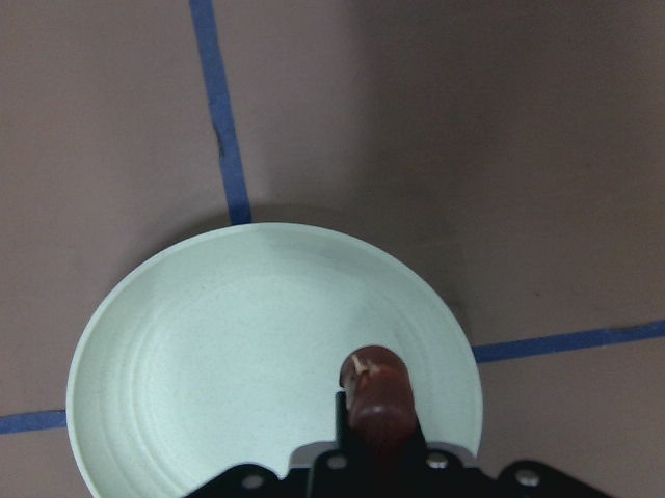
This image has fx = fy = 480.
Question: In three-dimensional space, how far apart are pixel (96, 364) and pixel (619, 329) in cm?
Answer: 26.5 cm

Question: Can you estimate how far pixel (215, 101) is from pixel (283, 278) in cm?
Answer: 8.9 cm

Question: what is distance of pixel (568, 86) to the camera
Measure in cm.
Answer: 22.2 cm

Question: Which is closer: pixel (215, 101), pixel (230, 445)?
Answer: pixel (215, 101)

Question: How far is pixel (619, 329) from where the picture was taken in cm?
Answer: 25.1 cm

